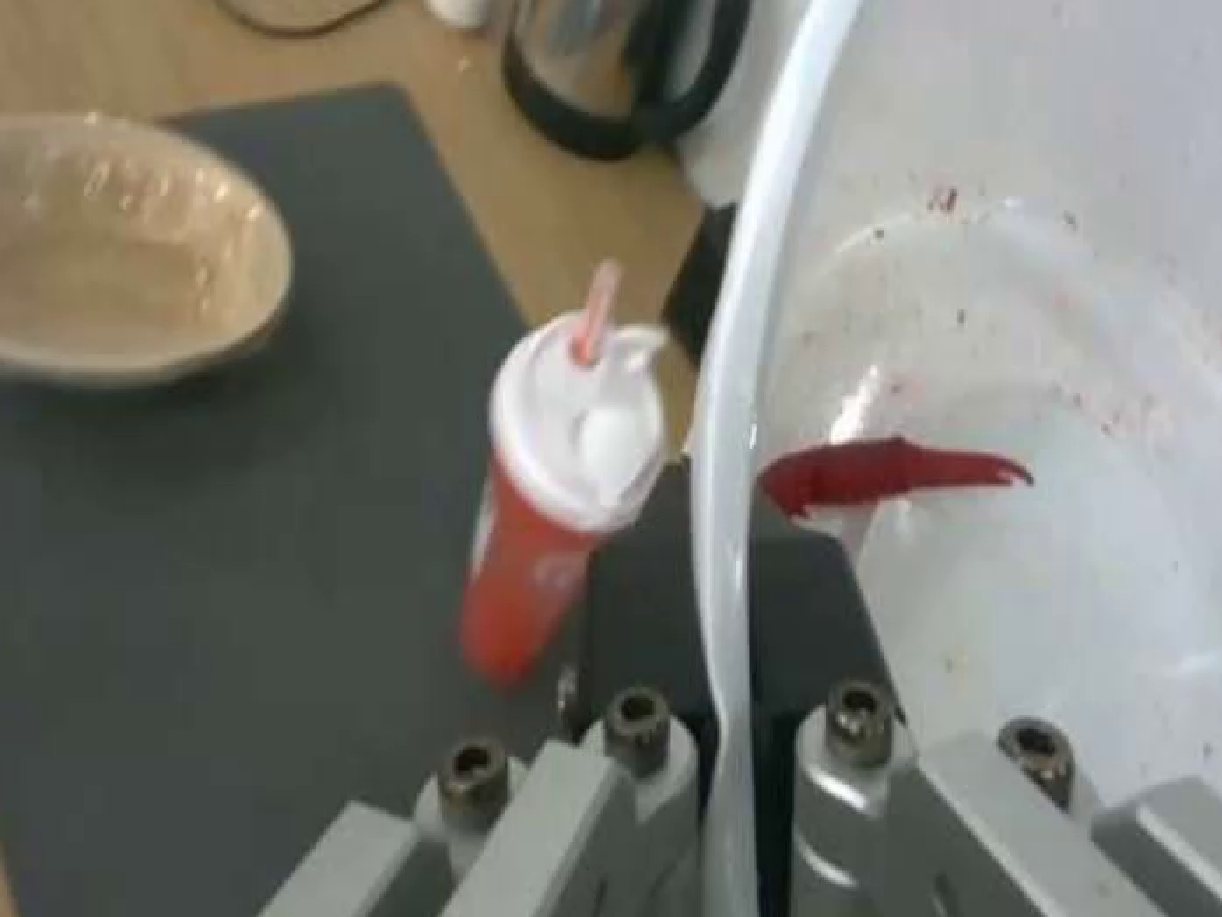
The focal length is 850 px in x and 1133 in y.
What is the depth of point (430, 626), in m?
0.546
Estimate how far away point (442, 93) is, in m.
0.774
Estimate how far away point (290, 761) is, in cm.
47.9
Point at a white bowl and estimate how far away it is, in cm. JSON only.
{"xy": [62, 248], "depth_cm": 52.9}
